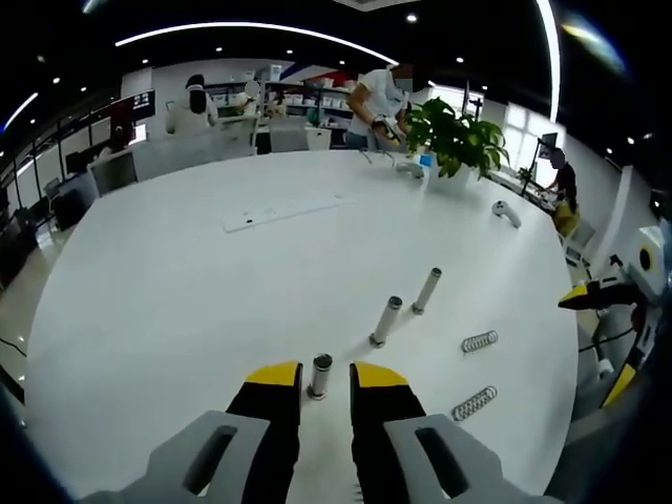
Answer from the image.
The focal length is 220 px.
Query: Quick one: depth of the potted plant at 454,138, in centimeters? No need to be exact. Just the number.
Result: 53
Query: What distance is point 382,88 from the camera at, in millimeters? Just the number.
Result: 997
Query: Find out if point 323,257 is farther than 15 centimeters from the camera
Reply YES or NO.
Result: YES
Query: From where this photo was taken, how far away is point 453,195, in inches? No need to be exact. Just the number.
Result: 27
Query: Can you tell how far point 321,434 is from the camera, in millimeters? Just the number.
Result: 130
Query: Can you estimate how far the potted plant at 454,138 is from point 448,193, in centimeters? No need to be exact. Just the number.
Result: 21
